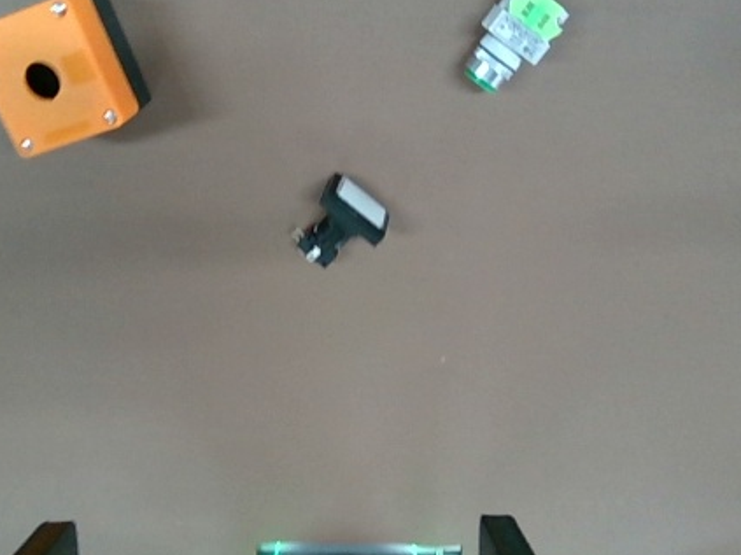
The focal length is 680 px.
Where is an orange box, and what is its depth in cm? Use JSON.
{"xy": [53, 63], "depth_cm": 38.5}
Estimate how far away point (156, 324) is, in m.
0.540
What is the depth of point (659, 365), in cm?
53.6
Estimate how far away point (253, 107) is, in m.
0.457
